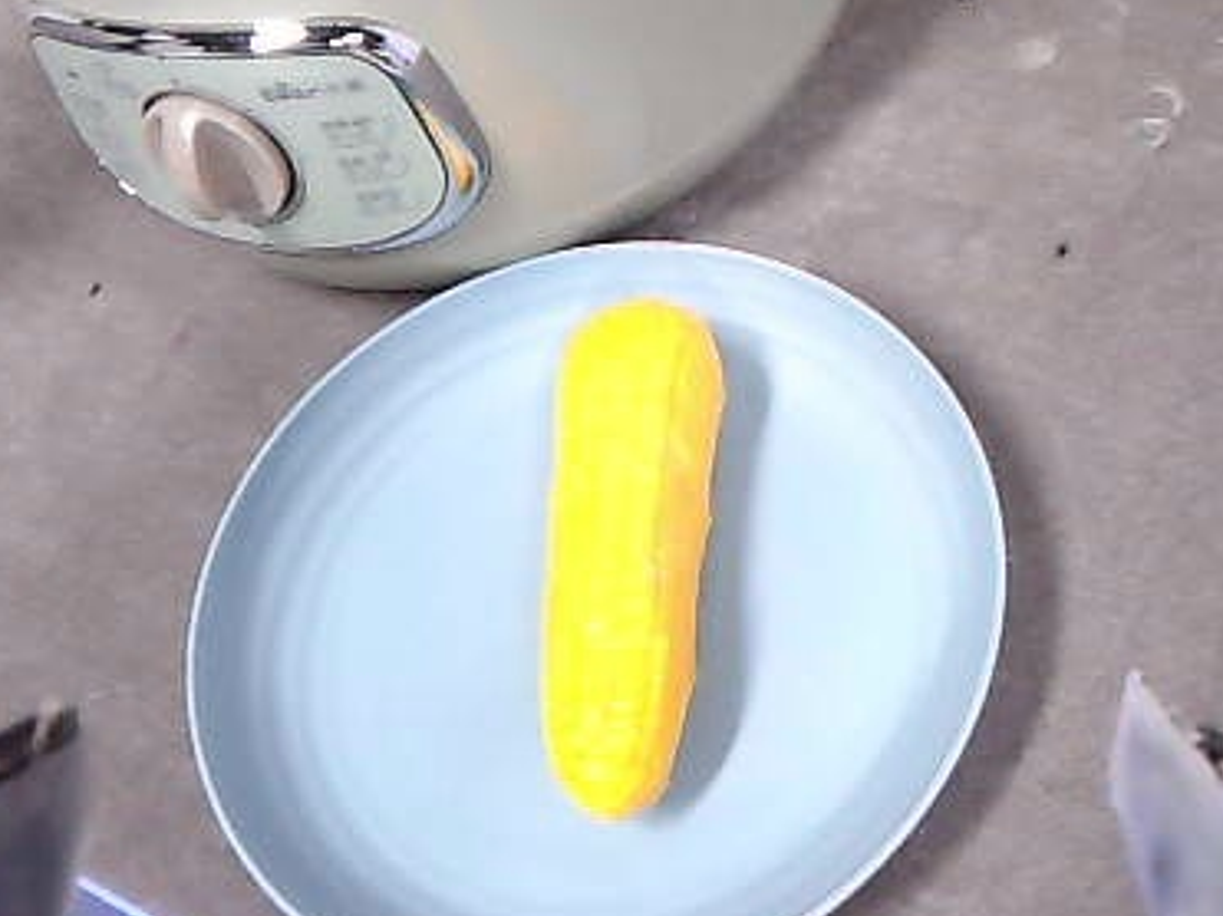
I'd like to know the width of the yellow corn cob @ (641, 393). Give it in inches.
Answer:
1.4 inches
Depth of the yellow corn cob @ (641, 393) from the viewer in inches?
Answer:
14.4 inches
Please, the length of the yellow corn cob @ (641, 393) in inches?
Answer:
5.1 inches
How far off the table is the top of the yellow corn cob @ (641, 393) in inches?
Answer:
1.6 inches
